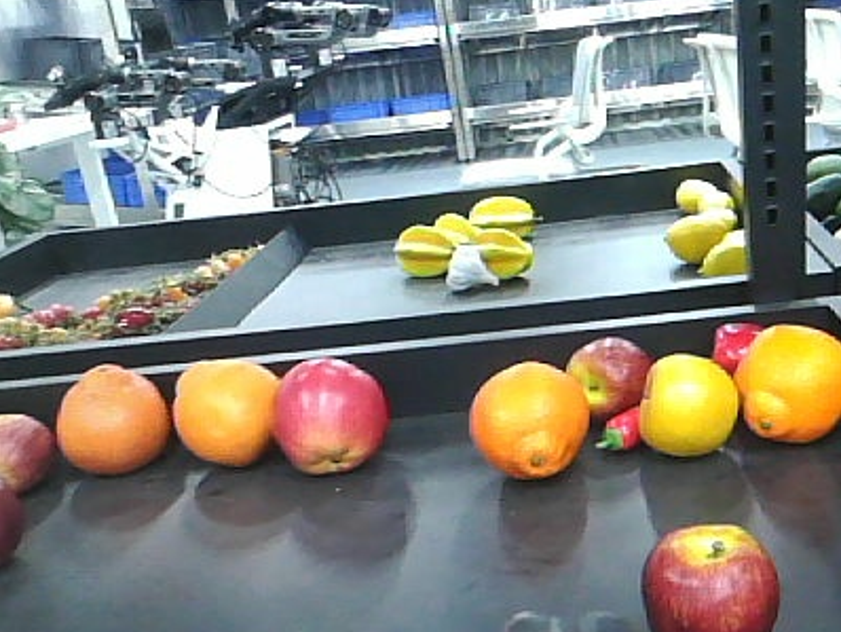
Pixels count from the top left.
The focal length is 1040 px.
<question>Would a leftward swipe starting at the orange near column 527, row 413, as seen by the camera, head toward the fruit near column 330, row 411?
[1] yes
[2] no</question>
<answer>[1]</answer>
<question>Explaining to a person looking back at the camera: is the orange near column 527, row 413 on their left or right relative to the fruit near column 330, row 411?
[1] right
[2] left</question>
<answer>[2]</answer>
